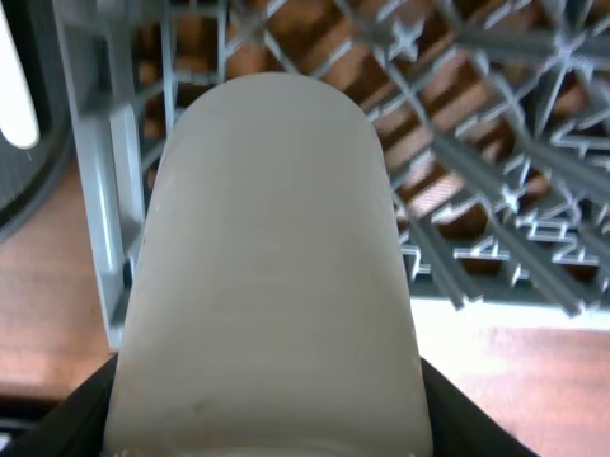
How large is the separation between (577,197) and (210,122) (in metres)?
0.24

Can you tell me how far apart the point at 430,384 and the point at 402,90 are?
168 mm

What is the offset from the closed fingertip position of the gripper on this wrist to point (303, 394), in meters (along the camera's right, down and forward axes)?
(0.009, -0.012, -0.037)

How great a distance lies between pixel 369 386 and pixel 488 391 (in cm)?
35.1

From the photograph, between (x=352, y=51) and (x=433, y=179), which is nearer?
(x=352, y=51)

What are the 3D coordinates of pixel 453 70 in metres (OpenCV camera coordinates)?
(0.078, -0.085, 0.228)

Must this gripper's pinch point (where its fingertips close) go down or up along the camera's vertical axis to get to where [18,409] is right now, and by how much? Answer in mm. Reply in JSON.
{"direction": "down", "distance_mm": 130}

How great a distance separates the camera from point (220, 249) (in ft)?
0.23

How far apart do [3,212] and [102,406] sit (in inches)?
9.14

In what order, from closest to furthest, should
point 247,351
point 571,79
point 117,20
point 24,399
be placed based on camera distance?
point 247,351
point 117,20
point 571,79
point 24,399

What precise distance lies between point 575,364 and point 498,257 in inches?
6.05

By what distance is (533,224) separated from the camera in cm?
26.3

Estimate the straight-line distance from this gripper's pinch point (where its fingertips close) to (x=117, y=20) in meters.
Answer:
0.13

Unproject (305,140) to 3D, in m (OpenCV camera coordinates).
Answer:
(0.000, -0.017, 0.080)

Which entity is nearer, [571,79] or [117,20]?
[117,20]

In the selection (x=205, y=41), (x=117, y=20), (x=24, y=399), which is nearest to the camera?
(x=117, y=20)

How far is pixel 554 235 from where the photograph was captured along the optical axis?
0.876 feet

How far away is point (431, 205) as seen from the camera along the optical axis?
26.6cm

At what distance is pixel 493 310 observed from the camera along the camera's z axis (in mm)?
274

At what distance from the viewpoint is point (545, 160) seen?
0.23 m

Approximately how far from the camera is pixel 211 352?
6.1 cm

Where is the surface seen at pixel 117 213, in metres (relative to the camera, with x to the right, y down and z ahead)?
(-0.076, -0.006, 0.160)

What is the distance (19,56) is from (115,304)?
0.15 meters

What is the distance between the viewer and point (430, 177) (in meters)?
0.26

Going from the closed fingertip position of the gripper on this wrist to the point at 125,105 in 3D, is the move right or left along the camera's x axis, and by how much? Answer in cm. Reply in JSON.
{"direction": "left", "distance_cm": 6.0}

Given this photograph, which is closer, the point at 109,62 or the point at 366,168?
the point at 366,168

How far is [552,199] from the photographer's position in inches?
10.14
